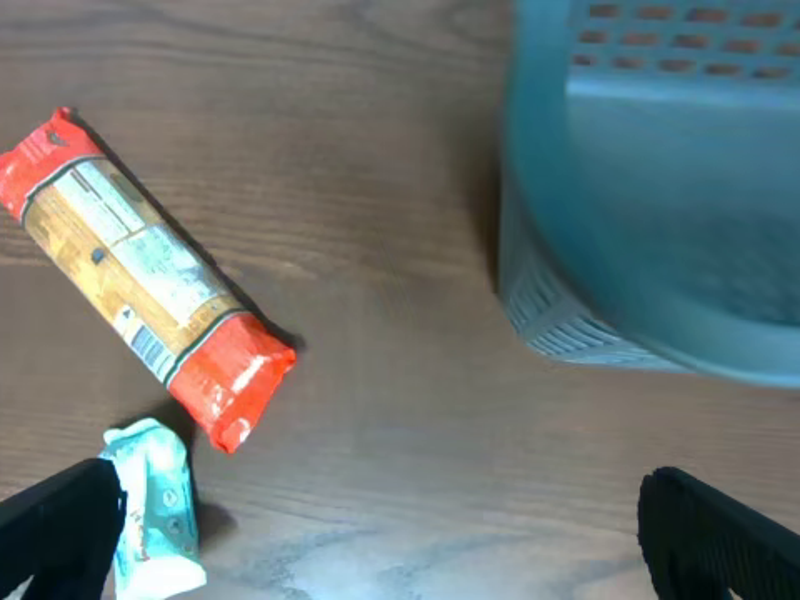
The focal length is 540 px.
<question>Which thirds line could the red-ended packet at (207, 349) reach without crossing the centre of the frame: left or right?</question>
<answer>left</answer>
<question>Turning the image 90 degrees clockwise, in which half would the red-ended packet at (207, 349) land, bottom or top?</question>
<answer>top</answer>
